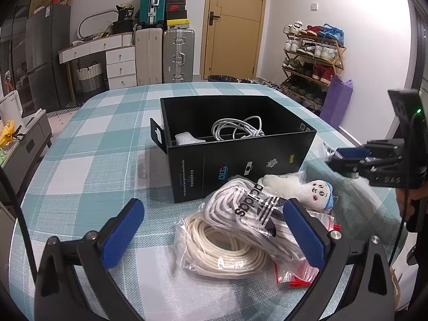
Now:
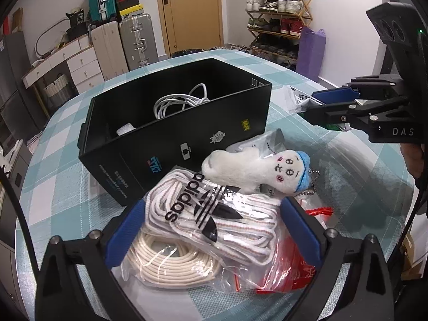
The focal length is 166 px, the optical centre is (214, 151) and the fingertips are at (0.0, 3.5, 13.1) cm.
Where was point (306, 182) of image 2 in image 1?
[331, 201]
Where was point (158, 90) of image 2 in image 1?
[216, 111]
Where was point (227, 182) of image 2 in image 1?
[280, 195]
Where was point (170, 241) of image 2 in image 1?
[224, 238]
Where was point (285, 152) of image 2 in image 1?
[317, 180]
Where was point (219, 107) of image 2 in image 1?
[277, 141]
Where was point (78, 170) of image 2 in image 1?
[123, 160]
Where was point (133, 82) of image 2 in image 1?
[196, 98]
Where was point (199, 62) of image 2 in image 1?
[256, 97]
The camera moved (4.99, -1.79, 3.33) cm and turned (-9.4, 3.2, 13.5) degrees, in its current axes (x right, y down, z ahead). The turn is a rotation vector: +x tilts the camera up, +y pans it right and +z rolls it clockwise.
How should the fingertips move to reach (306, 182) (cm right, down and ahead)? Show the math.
Same point in image 1: (331, 201)
Lens distortion: too large to triangulate
Estimated depth ≈ 11.4 cm
Right of the camera ≈ 7.2 cm
Down from the camera ≈ 2.4 cm
Offset = (right, down, depth) − fingertips = (7.2, 2.4, 11.4) − (0.0, 3.5, 13.1) = (7.2, -1.1, -1.7) cm
Between the fingers? no
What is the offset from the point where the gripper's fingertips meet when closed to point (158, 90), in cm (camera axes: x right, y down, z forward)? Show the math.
Same point in image 1: (216, 111)
Lens distortion: too large to triangulate
Estimated depth ≈ 20.1 cm
Right of the camera ≈ -7.4 cm
Down from the camera ≈ -8.0 cm
Offset = (right, down, depth) − fingertips = (-7.4, -8.0, 20.1) − (0.0, 3.5, 13.1) = (-7.4, -11.5, 7.0) cm
Between the fingers? no
